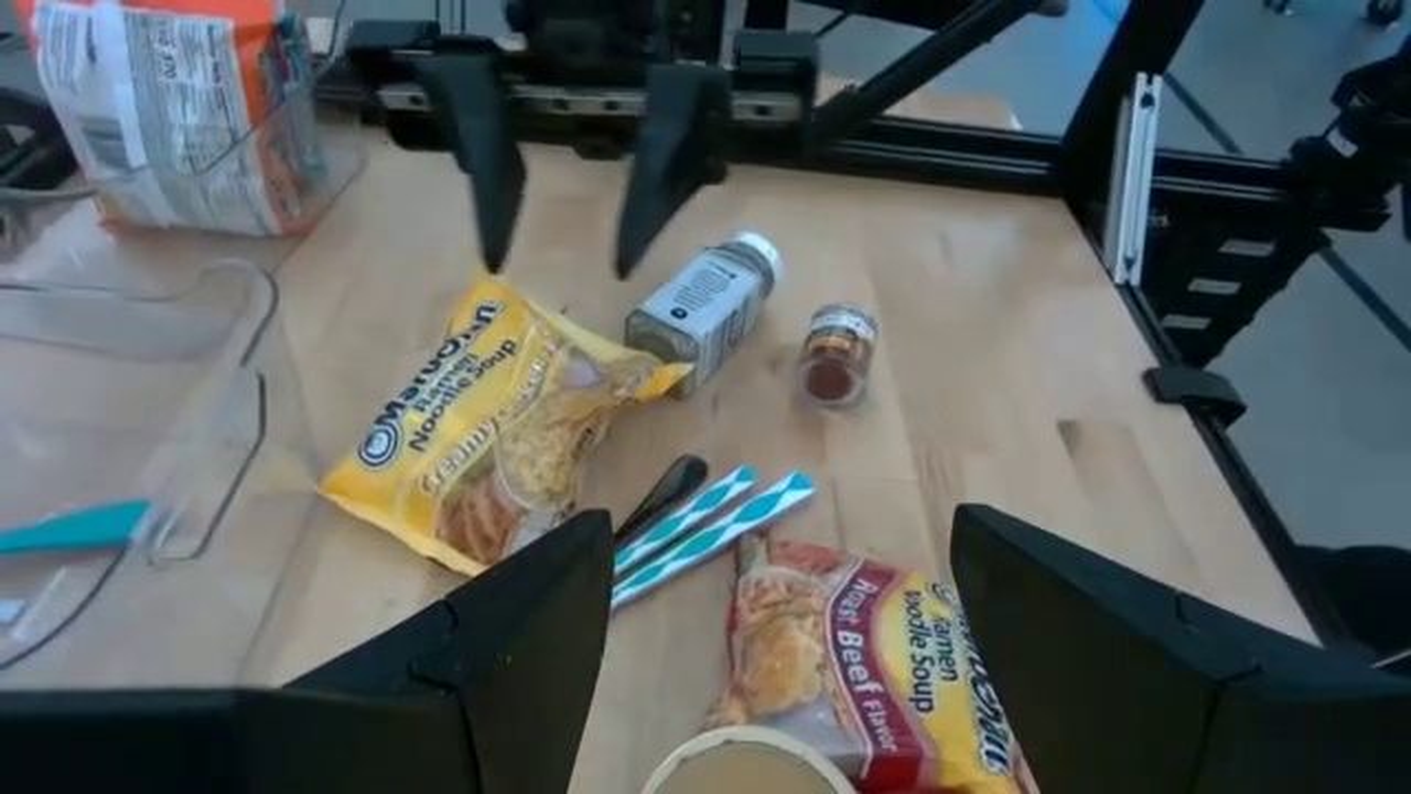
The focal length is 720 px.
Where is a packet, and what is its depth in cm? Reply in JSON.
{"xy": [168, 73], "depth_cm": 37.1}
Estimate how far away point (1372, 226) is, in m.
0.602
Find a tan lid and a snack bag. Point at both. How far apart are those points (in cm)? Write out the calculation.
Tan lid: at (746, 759), depth ≈ 18.0 cm
Snack bag: at (457, 475), depth ≈ 29.9 cm
Offset across the image ≈ 13.0 cm
Depth offset = 29.9 - 18.0 = 11.9 cm
Straight-line distance = sqrt(offset across the image^2 + depth offset^2) = sqrt(13.0^2 + 11.9^2) = 17.6 cm
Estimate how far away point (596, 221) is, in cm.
49.3
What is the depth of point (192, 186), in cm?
39.9
